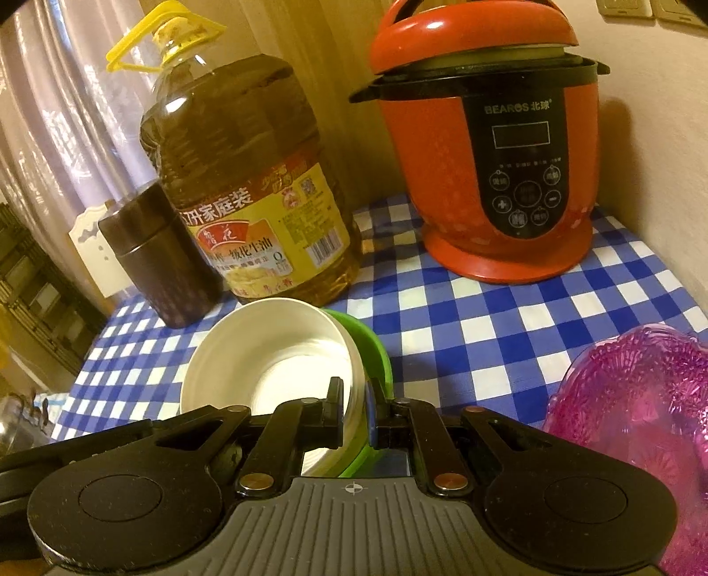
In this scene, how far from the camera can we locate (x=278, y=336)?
0.647 ft

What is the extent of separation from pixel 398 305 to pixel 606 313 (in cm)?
19.9

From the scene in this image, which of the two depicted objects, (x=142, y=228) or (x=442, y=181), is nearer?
(x=442, y=181)

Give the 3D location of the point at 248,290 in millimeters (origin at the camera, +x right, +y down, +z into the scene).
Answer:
(-107, -16, 329)

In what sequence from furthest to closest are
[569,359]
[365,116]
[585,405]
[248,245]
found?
1. [365,116]
2. [248,245]
3. [569,359]
4. [585,405]

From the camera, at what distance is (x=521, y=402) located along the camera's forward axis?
208 millimetres

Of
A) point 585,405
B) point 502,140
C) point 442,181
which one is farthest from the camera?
point 442,181

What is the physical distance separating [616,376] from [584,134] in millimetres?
179

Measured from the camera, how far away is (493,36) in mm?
160

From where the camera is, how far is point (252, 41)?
11.79 inches

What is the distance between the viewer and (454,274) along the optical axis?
325 mm

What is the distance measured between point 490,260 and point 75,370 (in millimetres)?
2201

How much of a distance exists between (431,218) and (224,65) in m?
0.24

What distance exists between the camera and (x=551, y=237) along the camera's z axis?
0.24 m

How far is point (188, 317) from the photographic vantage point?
16.60 inches

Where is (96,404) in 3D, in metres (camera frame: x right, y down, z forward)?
(-0.373, 0.142, 0.359)

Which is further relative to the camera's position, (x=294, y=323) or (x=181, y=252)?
(x=181, y=252)

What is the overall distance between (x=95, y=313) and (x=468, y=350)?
7.694 ft

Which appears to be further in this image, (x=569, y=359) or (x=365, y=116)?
(x=365, y=116)

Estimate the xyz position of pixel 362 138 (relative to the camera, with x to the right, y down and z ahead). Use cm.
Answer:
(1.2, -22.4, 40.2)

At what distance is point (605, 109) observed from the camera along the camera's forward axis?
0.811 ft

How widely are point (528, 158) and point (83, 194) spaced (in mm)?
1816

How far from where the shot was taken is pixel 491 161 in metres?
0.21
